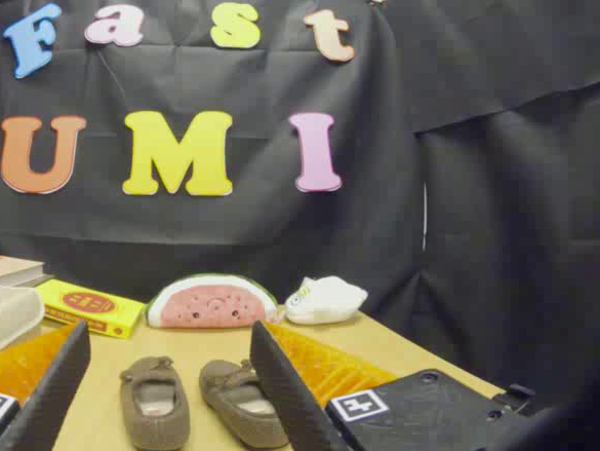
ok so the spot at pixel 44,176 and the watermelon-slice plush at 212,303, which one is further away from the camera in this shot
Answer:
spot at pixel 44,176
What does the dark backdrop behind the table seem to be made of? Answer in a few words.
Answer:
Black fabric
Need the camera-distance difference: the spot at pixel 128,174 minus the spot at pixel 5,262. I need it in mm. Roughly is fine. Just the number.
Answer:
299
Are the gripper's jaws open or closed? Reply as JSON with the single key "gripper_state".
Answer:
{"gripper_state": "open"}
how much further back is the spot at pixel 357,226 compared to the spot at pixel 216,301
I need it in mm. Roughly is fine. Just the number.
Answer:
424
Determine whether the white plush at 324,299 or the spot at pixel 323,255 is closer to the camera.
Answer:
white plush at 324,299
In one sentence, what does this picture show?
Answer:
A gripper with orange-lined fingers reaches over a light tabletop holding a pair of small shoes, two soft toys and a yellow box, in front of a black backdrop with colourful letters.
